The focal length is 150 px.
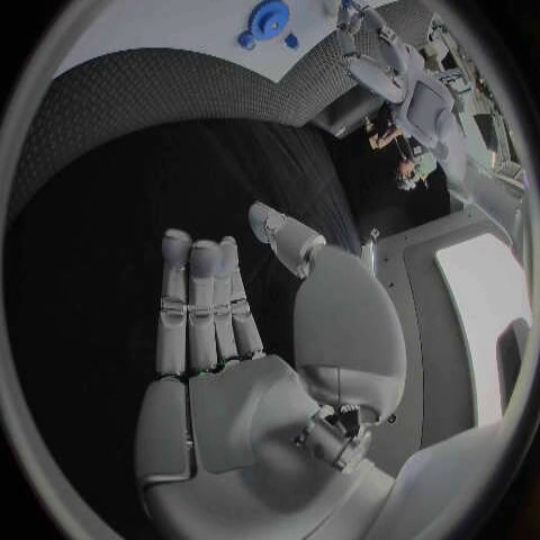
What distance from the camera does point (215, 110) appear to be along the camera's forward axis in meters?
0.240

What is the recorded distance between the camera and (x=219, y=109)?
0.803 ft

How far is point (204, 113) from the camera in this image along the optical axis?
0.225 meters

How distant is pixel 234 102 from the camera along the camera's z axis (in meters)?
0.252

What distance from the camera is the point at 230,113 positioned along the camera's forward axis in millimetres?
276

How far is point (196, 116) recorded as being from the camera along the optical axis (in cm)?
22.0
